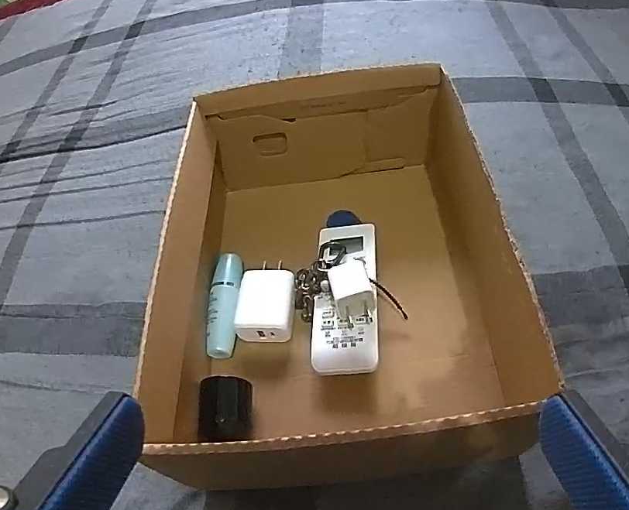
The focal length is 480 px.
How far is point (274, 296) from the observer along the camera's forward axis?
361 mm

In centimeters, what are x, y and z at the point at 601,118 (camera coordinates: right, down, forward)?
(34.5, -16.7, 48.6)

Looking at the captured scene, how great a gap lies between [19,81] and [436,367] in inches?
32.61

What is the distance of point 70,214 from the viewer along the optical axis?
48.4 cm

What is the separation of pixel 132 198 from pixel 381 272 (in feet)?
0.92

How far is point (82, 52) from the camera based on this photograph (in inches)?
28.50

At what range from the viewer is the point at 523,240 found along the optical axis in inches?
15.48

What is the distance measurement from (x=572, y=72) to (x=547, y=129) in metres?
0.16

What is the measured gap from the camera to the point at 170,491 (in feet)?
0.95

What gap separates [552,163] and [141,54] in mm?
622

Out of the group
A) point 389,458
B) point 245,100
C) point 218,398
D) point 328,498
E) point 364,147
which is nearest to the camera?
point 389,458

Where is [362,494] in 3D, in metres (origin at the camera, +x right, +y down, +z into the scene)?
(0.029, 0.154, 0.279)

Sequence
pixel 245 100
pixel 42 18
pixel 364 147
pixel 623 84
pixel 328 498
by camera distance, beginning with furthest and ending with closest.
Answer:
pixel 42 18 > pixel 623 84 > pixel 364 147 > pixel 245 100 > pixel 328 498

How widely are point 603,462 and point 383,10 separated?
2.445 ft

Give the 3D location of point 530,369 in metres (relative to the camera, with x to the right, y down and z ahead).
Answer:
(0.122, 0.065, 0.245)

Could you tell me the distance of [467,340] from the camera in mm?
343

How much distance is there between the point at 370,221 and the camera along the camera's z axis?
0.42 meters

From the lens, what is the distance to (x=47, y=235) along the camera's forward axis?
1.532 ft

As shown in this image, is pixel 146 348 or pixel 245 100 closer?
pixel 146 348

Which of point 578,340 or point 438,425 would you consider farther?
point 578,340

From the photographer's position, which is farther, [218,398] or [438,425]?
[218,398]

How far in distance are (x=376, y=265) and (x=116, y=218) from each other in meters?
0.27

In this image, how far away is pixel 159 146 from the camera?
0.54 m
